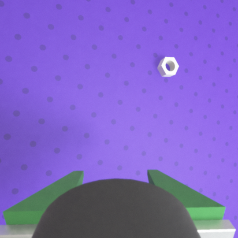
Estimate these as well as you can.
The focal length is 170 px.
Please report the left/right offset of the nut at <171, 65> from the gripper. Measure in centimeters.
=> Right 6.7 centimeters.
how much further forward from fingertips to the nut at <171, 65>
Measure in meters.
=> Roughly 0.101 meters.
